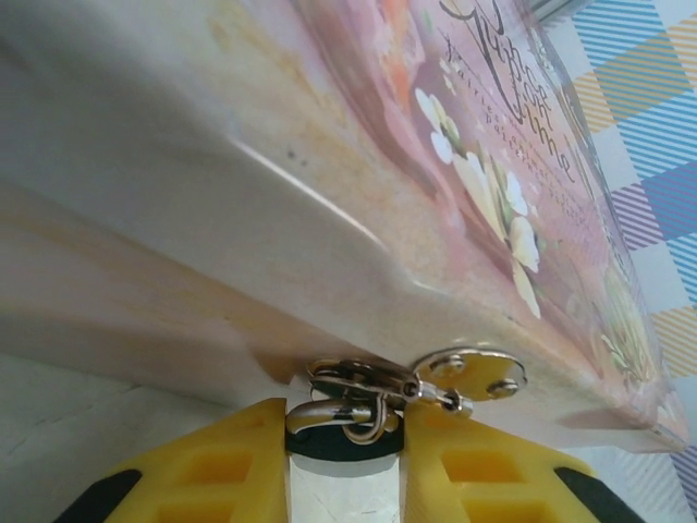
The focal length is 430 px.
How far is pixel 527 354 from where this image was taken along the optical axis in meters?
0.06

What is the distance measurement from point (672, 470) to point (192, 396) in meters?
0.61

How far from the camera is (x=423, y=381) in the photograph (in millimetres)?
68

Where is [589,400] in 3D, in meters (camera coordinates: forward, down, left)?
(0.086, 0.028, -0.050)

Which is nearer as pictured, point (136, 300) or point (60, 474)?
point (136, 300)

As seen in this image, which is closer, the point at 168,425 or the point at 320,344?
the point at 320,344

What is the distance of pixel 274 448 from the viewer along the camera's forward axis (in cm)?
6.9

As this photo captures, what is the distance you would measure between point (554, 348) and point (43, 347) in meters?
0.09

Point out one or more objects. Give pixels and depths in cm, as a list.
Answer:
- padlock (343, 449): 8.3 cm

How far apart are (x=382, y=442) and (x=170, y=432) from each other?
0.173 feet

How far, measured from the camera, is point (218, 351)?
75 millimetres

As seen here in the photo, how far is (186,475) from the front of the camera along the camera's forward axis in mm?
66

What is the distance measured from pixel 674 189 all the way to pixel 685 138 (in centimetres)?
6.4

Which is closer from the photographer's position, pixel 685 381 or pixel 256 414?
pixel 256 414

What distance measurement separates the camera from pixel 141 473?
0.06m

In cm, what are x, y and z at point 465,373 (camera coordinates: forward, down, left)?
(6.5, 1.7, -1.9)

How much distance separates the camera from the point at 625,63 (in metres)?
0.59

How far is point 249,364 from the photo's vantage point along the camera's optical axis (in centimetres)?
8.0
